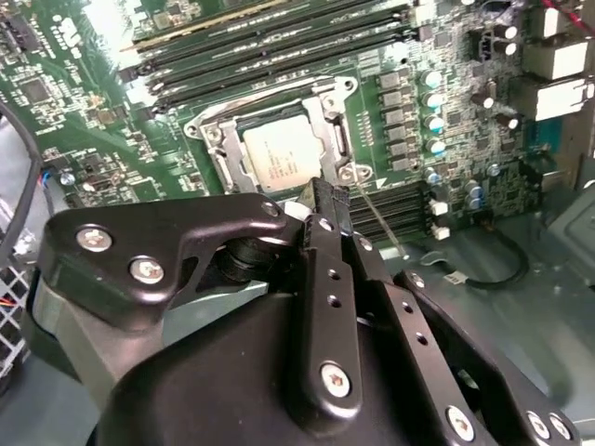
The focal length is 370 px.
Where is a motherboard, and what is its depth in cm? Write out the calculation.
Location: (426, 104)
Edge pixels: (20, 119), (561, 119)
Apparent size = 561 - 20 = 541 px
Real size ≈ 31.1 cm
Distance = focal length × real size / apparent size = 370 × 31.1 / 541 = 21.3 cm
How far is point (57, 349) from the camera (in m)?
0.07
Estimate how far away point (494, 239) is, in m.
0.25
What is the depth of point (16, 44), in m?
0.19
